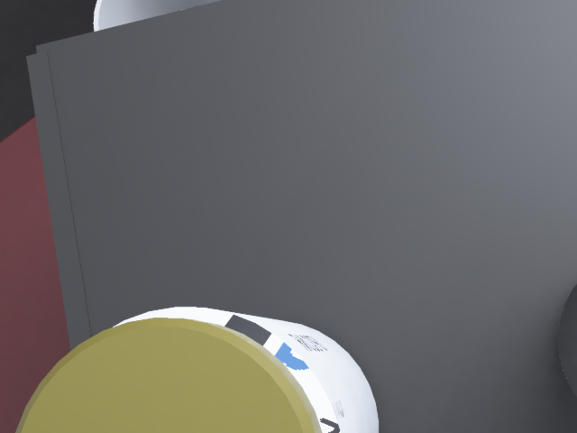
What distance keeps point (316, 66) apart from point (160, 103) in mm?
62

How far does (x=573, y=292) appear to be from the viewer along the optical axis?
318mm

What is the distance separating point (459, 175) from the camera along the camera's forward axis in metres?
0.34

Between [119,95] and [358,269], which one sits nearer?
[358,269]

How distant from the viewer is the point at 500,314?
1.101 ft

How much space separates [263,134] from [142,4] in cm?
31.1

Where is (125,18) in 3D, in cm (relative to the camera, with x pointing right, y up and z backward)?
(-10.7, 13.0, -62.5)

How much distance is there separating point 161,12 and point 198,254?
347 millimetres

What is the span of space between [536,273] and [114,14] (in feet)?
1.21

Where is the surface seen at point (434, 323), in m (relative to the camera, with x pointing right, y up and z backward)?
(0.052, -0.038, -0.339)

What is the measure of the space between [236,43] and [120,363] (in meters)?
0.19

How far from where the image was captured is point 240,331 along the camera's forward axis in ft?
0.73

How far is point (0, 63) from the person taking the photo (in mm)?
1000

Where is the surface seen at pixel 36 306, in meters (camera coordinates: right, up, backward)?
(-0.175, -0.062, -0.663)

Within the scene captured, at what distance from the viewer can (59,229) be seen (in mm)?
365

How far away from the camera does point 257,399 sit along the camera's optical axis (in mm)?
202

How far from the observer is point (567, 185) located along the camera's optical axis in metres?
0.34

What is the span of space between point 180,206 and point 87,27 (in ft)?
2.42

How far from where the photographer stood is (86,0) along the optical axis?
39.30 inches
